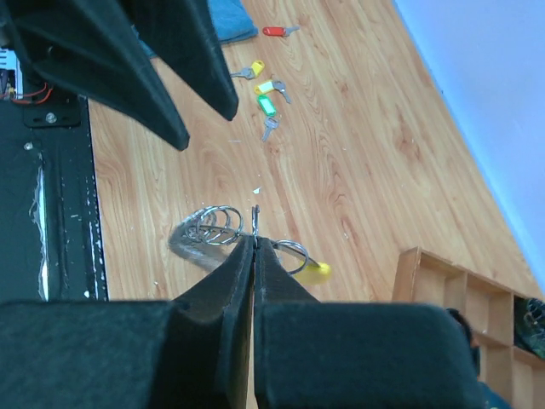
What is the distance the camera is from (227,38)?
0.61m

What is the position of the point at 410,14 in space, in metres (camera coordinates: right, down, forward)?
(0.348, -0.468, 0.815)

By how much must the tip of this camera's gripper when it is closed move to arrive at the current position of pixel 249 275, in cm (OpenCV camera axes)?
(0.0, 0.3, -4.6)

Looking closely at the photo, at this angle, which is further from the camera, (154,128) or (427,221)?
(427,221)

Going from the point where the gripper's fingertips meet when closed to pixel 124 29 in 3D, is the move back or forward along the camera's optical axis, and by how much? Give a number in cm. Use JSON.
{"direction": "back", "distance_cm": 2.9}

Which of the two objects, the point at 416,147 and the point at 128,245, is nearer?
the point at 128,245

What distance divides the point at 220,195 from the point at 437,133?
1.577ft

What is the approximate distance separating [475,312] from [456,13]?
0.61m

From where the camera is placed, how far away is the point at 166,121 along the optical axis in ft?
0.45

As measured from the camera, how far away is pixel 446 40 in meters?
0.73

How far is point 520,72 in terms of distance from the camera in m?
0.60

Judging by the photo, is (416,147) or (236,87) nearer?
(236,87)

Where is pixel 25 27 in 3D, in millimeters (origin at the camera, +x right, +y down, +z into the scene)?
(-99, -71, 133)

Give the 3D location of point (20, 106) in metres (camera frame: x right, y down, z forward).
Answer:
(-0.357, -0.136, 0.468)

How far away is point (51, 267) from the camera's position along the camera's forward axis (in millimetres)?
405

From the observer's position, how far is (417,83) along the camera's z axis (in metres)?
0.73

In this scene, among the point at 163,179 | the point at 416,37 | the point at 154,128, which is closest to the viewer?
the point at 154,128

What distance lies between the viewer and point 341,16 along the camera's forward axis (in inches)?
29.66

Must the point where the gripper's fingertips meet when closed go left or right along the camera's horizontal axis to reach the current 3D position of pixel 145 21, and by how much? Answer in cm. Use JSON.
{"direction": "left", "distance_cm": 5.5}

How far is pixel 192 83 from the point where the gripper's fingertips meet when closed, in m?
0.09

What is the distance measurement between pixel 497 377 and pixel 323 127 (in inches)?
18.64

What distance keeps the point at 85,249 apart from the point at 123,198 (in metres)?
0.08

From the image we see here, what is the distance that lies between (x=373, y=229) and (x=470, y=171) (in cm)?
28.4

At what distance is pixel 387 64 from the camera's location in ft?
2.40

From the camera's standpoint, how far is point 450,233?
59.2 cm

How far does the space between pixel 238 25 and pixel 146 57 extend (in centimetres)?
55.7

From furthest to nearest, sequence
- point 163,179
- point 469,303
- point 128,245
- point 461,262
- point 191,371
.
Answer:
1. point 461,262
2. point 469,303
3. point 163,179
4. point 128,245
5. point 191,371
